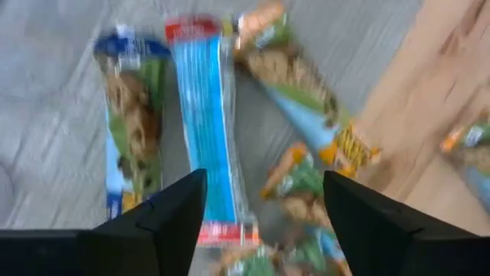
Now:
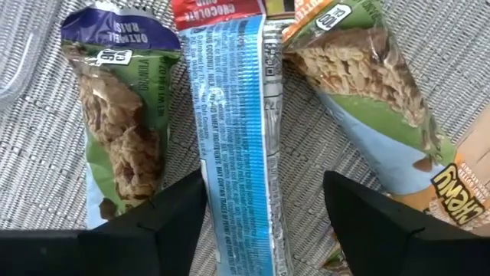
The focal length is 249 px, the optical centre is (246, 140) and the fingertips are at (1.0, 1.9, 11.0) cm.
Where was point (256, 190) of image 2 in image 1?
[219, 142]
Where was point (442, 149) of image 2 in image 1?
[341, 116]
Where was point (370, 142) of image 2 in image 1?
[293, 113]
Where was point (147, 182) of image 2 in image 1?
[151, 141]
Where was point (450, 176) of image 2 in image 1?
[346, 131]
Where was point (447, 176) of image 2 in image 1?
[344, 131]
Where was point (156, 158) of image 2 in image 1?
[156, 128]
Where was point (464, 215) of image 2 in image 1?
[359, 157]
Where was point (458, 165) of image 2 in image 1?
[352, 125]
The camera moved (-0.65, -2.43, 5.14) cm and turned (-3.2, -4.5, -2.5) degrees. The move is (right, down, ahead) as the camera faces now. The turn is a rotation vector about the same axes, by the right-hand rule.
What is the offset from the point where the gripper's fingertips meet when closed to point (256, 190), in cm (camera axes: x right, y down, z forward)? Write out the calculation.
Same point in image 1: (219, 142)
Lens distortion: small
With the camera's turn undone = (219, 142) rotated by (3.2, 4.5, 2.5) degrees = (239, 127)
Disparity in y = 127 − 190 = -63 px
Pixels from centre = 127 − 140 = -13 px
Depth = (focal length × move down − pixels from centre × move ahead) ÷ disparity = (249 × (-2.43) − (-13) × 5.14) ÷ (-63) = (-605.07 − (-66.82)) ÷ (-63) = -538.25 ÷ (-63) = 8.5 cm
Right of the camera = (x − centre x) × depth ÷ focal length = (256 − 246) × 8.5 ÷ 249 = 0.3 cm
Down from the camera = (y − centre y) × depth ÷ focal length = (190 − 140) × 8.5 ÷ 249 = 1.7 cm
From the fingertips = (right, down, depth) − fingertips = (0.3, 1.7, 8.5) − (1.0, 1.9, 11.0) = (-0.7, -0.2, -2.5) cm
Is that point where the fingertips would close? maybe
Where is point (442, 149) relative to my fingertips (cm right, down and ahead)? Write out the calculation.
Same point in image 1: (341, 116)
Lens distortion: small
With the camera's turn undone = (341, 116) rotated by (3.2, 4.5, 2.5) degrees = (366, 106)
Disparity in x = 366 − 442 = -76 px
Pixels from centre = 366 − 246 = 120 px
Depth = (focal length × move right − pixels from centre × move ahead) ÷ disparity = (249 × (-0.65) − 120 × 5.14) ÷ (-76) = (-161.85 − 616.8) ÷ (-76) = -778.65 ÷ (-76) = 10.2 cm
Right of the camera = (x − centre x) × depth ÷ focal length = (442 − 246) × 10.2 ÷ 249 = 8.0 cm
Down from the camera = (y − centre y) × depth ÷ focal length = (149 − 140) × 10.2 ÷ 249 = 0.4 cm
From the fingertips = (right, down, depth) − fingertips = (8.0, 0.4, 10.2) − (1.0, 1.9, 11.0) = (7.0, -1.5, -0.8) cm
Is that point where the fingertips would close? no
